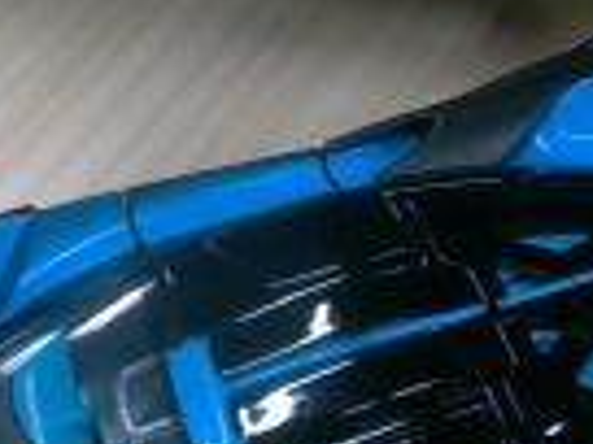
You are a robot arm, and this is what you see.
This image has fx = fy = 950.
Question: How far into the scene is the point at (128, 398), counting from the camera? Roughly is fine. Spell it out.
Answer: Nine centimetres.

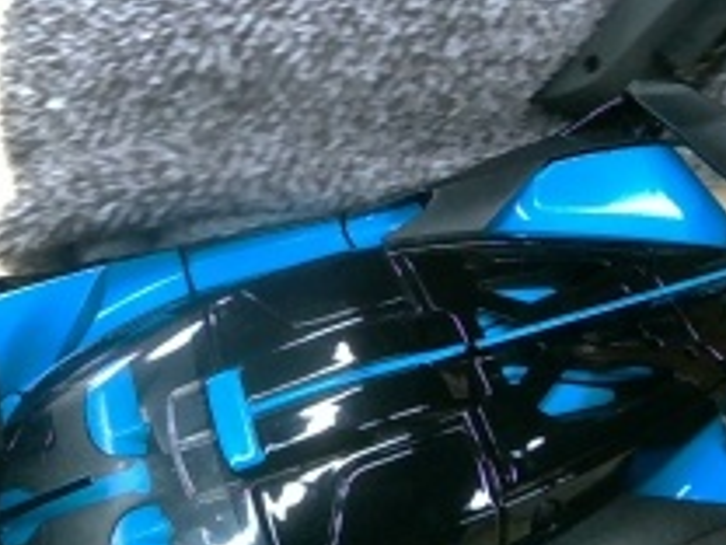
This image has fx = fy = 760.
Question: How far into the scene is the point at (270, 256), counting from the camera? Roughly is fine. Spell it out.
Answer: Eleven centimetres.

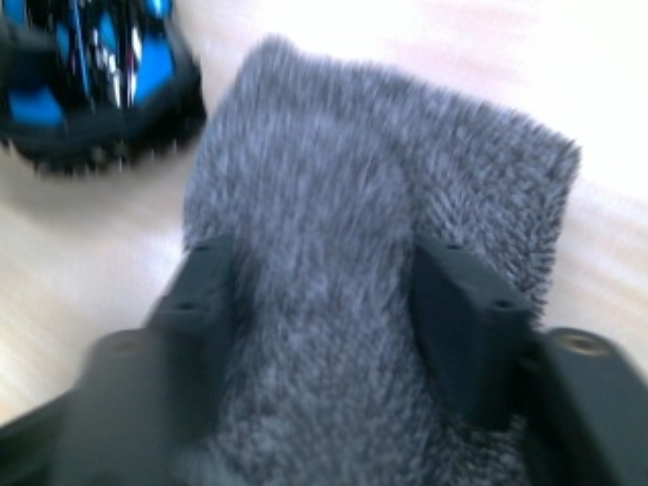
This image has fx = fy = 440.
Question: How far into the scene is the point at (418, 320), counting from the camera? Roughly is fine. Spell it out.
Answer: Ten centimetres.

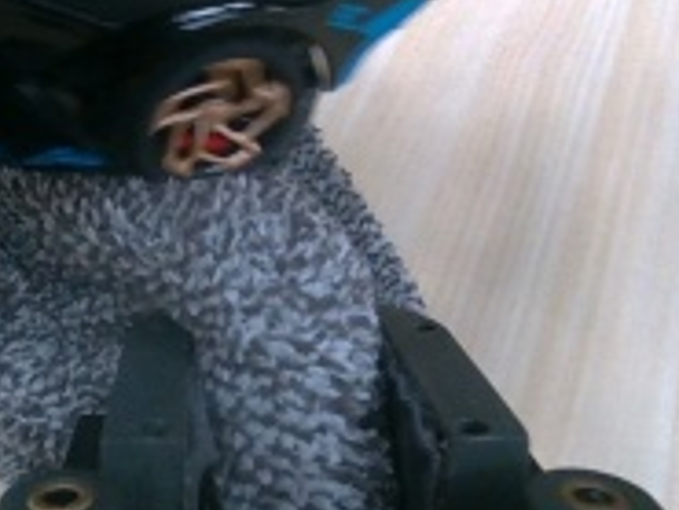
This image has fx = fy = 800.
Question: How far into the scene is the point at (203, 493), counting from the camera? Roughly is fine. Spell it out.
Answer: Eight centimetres.

